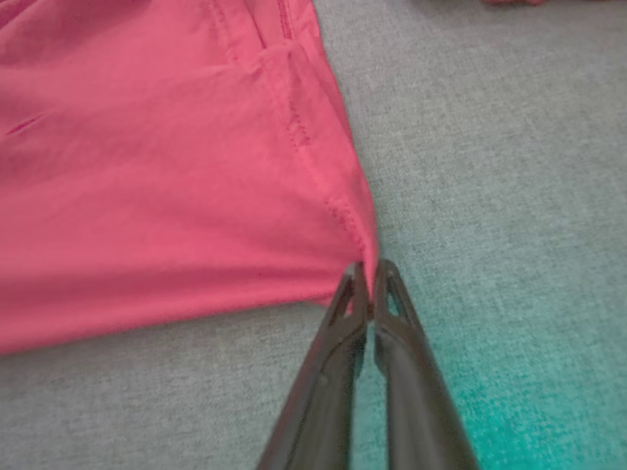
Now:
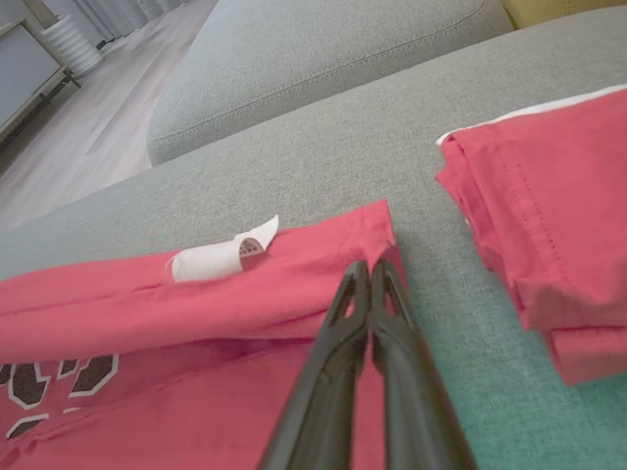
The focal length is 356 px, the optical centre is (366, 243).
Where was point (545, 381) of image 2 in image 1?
[398, 12]
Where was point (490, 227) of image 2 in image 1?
out of view
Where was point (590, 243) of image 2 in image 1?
out of view
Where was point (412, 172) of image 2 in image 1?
out of view
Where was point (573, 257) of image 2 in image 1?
out of view
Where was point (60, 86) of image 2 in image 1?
out of view
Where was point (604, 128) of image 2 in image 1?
out of view
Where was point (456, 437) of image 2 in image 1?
on the gripper
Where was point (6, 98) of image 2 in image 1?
out of view
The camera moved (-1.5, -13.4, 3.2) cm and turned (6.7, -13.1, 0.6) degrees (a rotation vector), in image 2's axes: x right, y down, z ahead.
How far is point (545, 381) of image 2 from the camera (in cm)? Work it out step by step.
Match in image 1: (398, 12)
Lens distortion: small
Without the rotation = (398, 12) rotated by (-6.7, 13.1, -0.6) degrees = (476, 58)
Parallax in y = 58 - 381 = -323 px
Pixels from centre = 58 - 243 = -185 px
Depth = (focal length * move down - pixels from centre * move ahead) / parallax = (356 * (-13.4) - (-185) * 3.2) / (-323) = (-4770.4 - (-592)) / (-323) = -4178.4 / (-323) = 12.9 cm
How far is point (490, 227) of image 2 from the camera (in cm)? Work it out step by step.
Match in image 1: out of view, so can't triangulate
Estimated depth: about 13.0 cm
